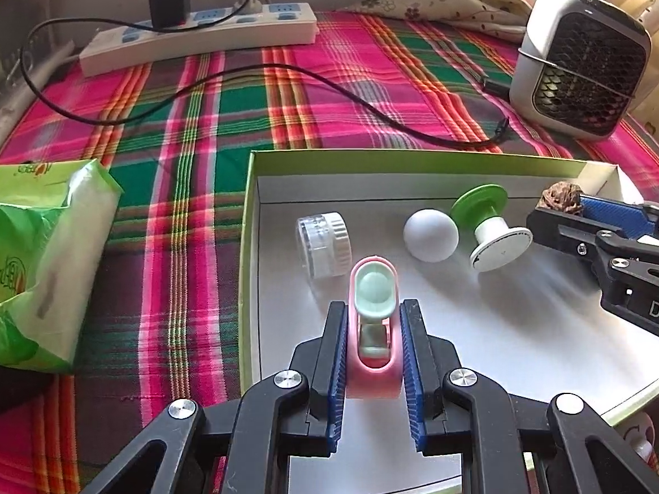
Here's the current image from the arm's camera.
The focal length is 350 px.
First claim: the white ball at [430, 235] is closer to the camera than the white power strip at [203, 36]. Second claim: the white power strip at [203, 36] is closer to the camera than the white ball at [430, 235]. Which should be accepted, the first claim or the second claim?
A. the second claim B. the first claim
B

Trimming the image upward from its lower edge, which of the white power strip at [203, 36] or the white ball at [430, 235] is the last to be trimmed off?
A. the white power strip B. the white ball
A

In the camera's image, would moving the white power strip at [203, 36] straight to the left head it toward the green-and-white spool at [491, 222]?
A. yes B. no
B

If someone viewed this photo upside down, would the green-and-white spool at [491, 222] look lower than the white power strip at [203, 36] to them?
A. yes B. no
B

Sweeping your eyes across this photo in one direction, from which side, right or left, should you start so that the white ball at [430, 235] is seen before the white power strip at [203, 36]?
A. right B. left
A

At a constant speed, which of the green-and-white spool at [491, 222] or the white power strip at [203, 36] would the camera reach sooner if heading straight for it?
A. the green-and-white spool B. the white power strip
A

